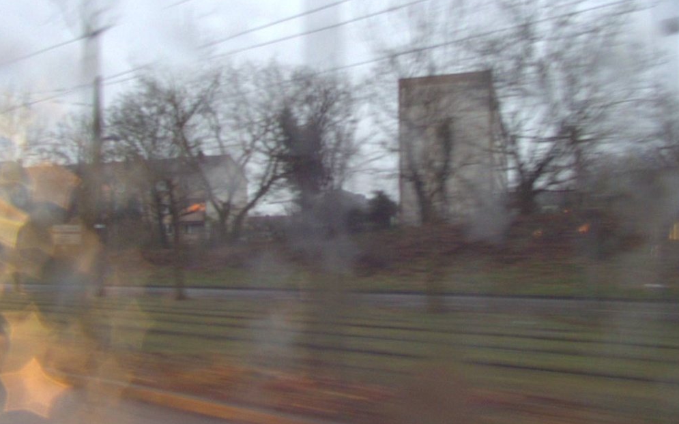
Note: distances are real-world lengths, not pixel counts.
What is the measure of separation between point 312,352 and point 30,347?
4.34 meters

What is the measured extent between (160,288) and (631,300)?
23.7 meters

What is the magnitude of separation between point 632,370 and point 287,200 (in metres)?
33.3

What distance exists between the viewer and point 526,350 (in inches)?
384

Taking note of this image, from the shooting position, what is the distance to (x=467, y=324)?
14494mm

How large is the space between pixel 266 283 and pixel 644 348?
2510 centimetres

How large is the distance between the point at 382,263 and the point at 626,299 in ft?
38.5

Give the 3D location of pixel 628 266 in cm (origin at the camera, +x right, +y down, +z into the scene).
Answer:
(1015, 187, 2429)

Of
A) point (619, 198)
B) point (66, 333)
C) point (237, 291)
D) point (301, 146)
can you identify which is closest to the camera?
point (66, 333)

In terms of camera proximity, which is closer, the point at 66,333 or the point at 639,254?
the point at 66,333

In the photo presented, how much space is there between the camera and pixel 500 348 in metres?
9.95

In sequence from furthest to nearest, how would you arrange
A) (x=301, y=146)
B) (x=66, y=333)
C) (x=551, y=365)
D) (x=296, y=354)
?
(x=301, y=146)
(x=66, y=333)
(x=296, y=354)
(x=551, y=365)

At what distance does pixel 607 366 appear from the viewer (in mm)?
8101

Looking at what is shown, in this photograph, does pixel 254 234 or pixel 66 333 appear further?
pixel 254 234

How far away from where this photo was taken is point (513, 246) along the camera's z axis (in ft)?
92.1

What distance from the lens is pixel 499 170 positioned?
32405 millimetres

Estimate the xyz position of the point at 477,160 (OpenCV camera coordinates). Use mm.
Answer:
(6436, -2316, 32334)

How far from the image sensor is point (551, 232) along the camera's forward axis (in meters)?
28.4

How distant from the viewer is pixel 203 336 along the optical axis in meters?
11.8

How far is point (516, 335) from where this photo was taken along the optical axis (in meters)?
11.5

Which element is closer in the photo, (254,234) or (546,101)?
(546,101)

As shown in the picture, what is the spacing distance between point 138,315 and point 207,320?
7.36 ft

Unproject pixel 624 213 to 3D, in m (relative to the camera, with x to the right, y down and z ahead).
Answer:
(11.28, 0.08, 27.54)
